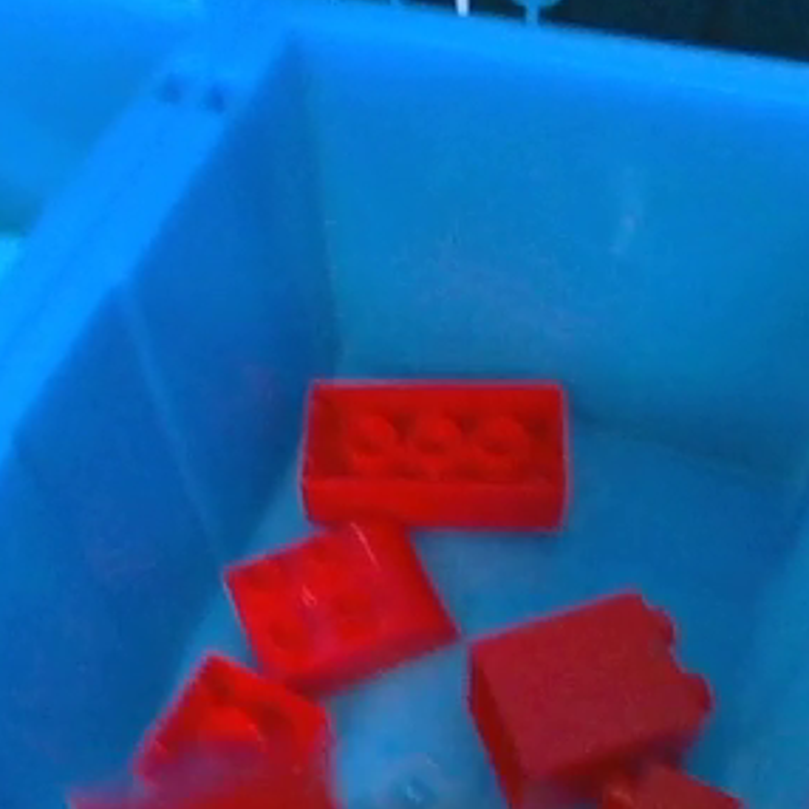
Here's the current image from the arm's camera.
[request] Taking the red lego at [428, 454] as the fixed target, in which direction, right or left, must the blue bin at [270, 190] travel within the frame?
[reply] Right.
[request] Is the red lego at [428, 454] broader than 7cm? Return a boolean.
[reply] False
[request] Assuming the red lego at [428, 454] stays put, should the blue bin at [270, 190] be carried down or up in the picture to reach it?
[reply] Down.
